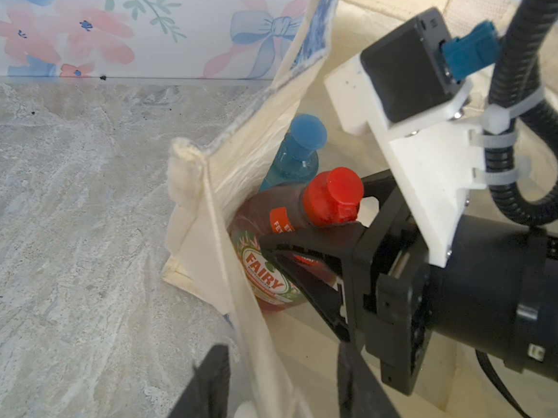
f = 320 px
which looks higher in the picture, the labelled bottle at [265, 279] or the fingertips the labelled bottle at [265, 279]
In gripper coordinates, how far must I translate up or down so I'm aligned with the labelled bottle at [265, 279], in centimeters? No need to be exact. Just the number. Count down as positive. 11
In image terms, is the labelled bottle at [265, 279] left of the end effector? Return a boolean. true
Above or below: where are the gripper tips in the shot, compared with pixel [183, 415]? above
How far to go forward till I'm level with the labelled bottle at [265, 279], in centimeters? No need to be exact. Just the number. 14
